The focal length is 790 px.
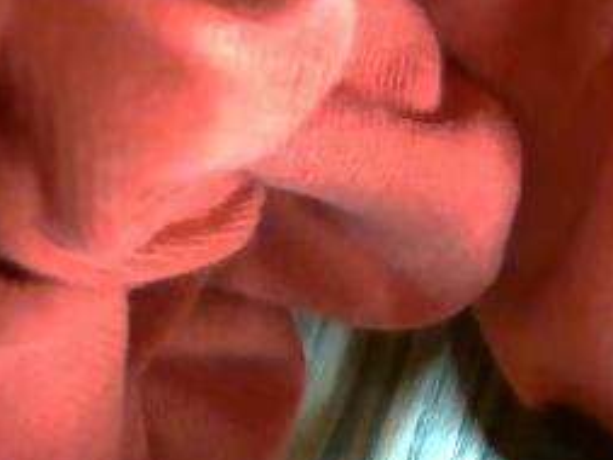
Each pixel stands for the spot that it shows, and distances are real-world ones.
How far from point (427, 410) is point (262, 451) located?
0.080ft

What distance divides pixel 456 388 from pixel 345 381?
16 millimetres

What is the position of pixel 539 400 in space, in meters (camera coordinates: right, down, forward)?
(0.027, 0.019, 0.093)

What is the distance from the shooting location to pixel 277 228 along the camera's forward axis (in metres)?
0.090

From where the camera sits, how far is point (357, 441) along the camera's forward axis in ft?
0.368

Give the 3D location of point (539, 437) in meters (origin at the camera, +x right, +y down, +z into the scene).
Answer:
(0.026, 0.023, 0.092)

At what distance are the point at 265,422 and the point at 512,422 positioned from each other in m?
0.035

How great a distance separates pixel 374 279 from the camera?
0.091 meters

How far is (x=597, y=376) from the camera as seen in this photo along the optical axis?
8.4cm

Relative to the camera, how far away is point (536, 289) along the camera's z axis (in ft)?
0.293

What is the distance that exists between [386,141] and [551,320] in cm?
3.0

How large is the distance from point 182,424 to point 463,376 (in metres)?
0.040

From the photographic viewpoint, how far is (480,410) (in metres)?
0.114

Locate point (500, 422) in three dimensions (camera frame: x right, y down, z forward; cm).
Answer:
(2.7, 2.7, 11.4)

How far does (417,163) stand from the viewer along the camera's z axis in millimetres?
76

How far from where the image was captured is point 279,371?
0.342ft

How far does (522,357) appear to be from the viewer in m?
0.094
